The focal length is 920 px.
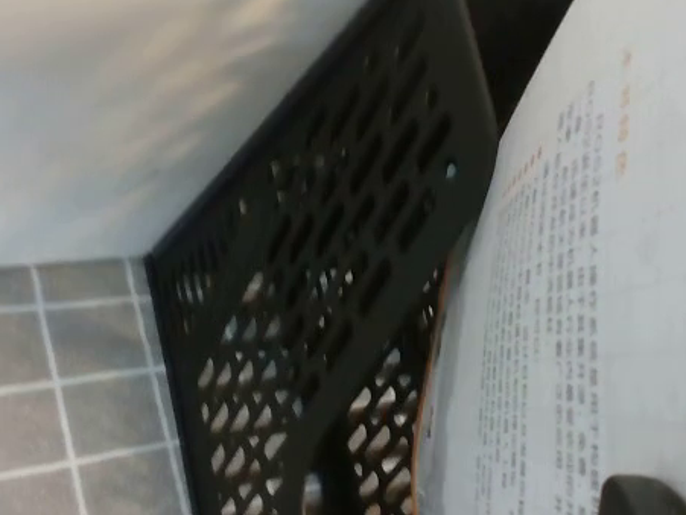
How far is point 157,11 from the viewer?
12.65 inches

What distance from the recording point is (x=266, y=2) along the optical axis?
13.21 inches

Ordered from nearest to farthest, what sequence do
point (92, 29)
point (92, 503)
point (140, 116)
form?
point (92, 29)
point (140, 116)
point (92, 503)

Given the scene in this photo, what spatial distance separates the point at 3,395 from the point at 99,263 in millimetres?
95

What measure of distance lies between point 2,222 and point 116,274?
0.099m

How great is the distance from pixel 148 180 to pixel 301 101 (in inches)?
3.57

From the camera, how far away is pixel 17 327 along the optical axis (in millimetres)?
482

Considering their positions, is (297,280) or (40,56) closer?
(40,56)

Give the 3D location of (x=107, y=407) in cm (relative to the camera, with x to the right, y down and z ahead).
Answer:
(-12.5, 8.0, 48.8)

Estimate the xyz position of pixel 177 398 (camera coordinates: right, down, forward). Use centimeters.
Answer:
(-9.1, 7.8, 50.1)

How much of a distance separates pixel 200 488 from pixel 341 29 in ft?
0.826

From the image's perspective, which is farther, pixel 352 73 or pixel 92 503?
pixel 92 503

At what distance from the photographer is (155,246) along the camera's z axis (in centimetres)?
52.3

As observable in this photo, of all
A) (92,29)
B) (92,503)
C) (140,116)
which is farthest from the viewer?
(92,503)

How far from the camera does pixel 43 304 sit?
0.496 m

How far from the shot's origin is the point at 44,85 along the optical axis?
0.341m

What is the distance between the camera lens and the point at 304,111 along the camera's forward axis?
39.9 cm

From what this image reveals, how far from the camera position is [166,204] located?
18.66 inches

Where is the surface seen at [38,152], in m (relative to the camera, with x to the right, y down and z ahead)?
(-0.125, -0.043, 0.385)

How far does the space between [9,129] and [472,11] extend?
18.3 centimetres

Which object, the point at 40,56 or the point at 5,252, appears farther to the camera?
the point at 5,252

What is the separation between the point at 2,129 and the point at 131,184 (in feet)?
0.280

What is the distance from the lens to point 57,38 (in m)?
0.318
